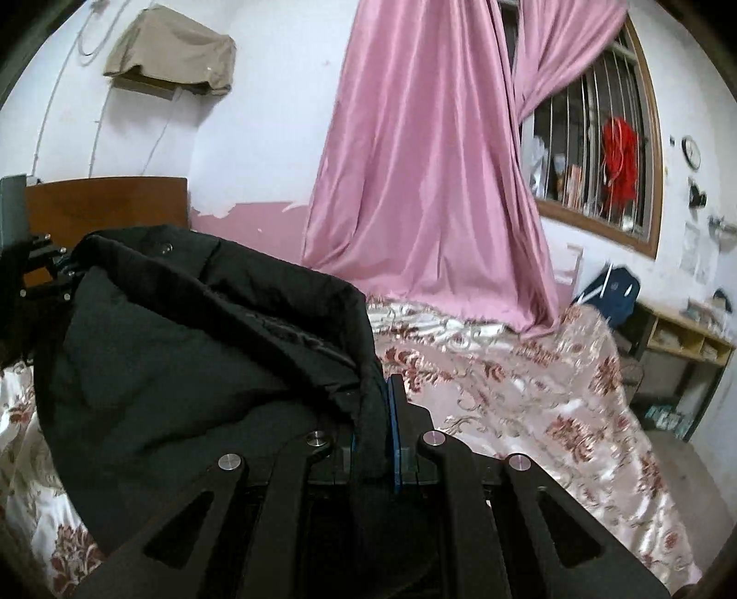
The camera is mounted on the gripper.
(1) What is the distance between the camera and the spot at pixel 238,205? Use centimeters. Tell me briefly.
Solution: The distance from the camera to the spot at pixel 238,205 is 132.8 centimeters.
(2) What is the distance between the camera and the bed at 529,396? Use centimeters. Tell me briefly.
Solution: The distance from the camera to the bed at 529,396 is 60.0 centimeters.
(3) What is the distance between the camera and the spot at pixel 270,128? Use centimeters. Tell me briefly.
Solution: The distance from the camera to the spot at pixel 270,128 is 115.9 centimeters.
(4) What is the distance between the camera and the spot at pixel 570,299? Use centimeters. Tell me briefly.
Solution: The distance from the camera to the spot at pixel 570,299 is 108.7 centimeters.
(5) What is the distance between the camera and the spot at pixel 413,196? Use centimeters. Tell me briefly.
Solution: The distance from the camera to the spot at pixel 413,196 is 107.4 centimeters.
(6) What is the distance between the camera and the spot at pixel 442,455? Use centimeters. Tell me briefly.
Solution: The distance from the camera to the spot at pixel 442,455 is 6.9 centimeters.
